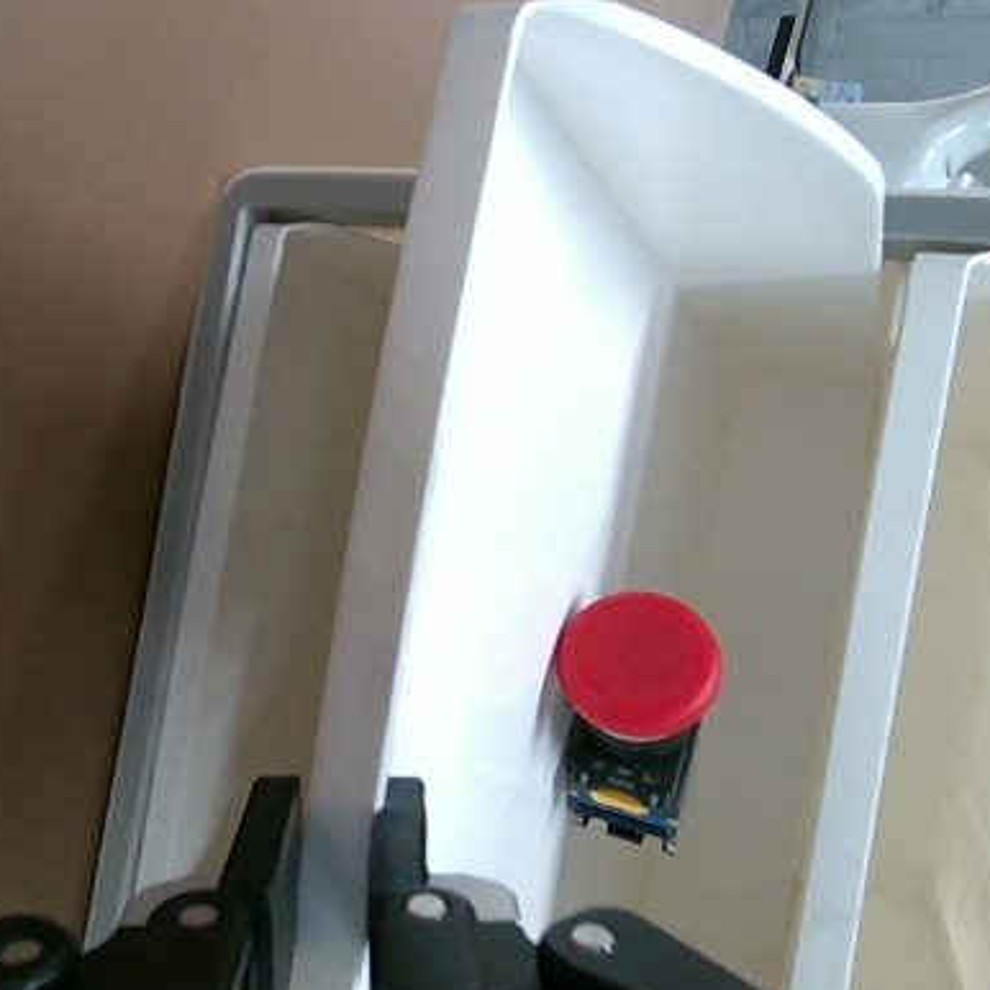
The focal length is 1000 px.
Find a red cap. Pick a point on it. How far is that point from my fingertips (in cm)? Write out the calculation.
Where the fingertips would meet: at (337, 836), depth ≈ 16.4 cm
Red cap: at (639, 660), depth ≈ 23.7 cm
Ahead = object depth − fingertip depth = 23.7 − 16.4 = 7.3 cm
Right of the fingertips ≈ 6.7 cm
Down from the fingertips ≈ -1.4 cm
Straight-line distance = √(ahead² + right² + down²) = √(7.3² + 6.7² + (-1.4)²) = 10.0 cm
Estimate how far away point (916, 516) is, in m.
0.239
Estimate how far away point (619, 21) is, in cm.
17.1
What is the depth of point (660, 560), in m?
0.299
